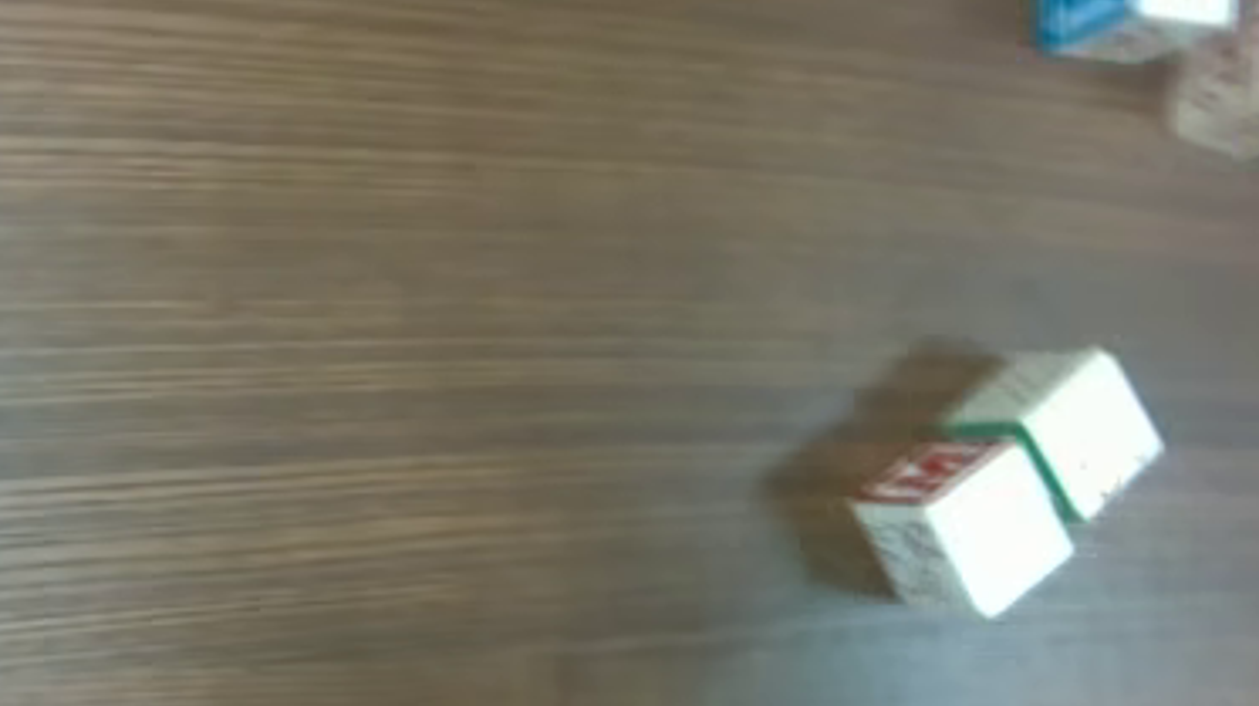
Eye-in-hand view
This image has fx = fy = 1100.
Prompt: width of the cube @ (960, 521)?
Response: 4.0 cm.

